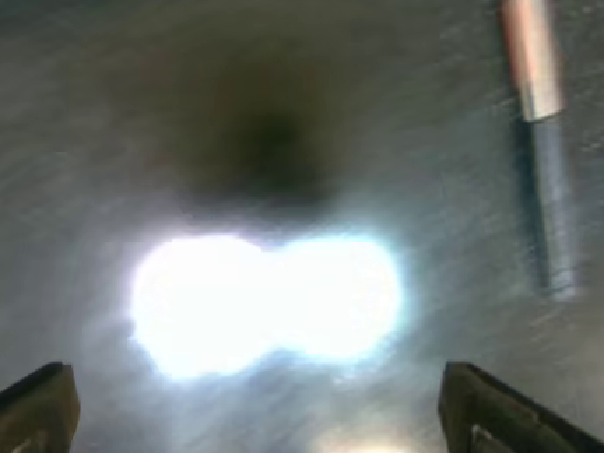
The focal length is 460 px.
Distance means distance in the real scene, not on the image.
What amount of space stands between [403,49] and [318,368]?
5.97 inches

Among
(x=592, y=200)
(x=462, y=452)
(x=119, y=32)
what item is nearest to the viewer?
(x=462, y=452)

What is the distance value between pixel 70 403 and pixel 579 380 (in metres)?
0.232

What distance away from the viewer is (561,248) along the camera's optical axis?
22.0 centimetres

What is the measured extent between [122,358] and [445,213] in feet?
0.557

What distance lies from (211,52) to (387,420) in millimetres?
194

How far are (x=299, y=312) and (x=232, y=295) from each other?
0.108ft

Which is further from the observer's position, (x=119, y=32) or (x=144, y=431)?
(x=144, y=431)

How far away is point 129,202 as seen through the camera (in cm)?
20.7

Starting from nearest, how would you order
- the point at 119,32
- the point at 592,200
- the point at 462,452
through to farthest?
the point at 462,452 < the point at 119,32 < the point at 592,200

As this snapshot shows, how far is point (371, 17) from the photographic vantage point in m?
0.200

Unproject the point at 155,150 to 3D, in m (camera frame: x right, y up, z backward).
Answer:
(-0.067, 0.035, -0.204)

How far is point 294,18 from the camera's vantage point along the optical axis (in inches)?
7.82

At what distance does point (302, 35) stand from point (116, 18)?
0.270 feet

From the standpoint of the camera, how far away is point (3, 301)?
0.694 feet

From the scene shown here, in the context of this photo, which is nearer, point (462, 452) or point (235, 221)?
point (462, 452)

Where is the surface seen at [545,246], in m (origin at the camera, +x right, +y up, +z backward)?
(0.111, -0.009, -0.220)

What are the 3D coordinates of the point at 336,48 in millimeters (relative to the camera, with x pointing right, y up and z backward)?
(14, 78, -202)

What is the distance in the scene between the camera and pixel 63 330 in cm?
21.5

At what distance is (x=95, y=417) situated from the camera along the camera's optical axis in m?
0.223

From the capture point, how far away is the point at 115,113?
201 millimetres

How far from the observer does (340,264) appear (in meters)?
0.217

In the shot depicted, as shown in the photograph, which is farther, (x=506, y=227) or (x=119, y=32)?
(x=506, y=227)
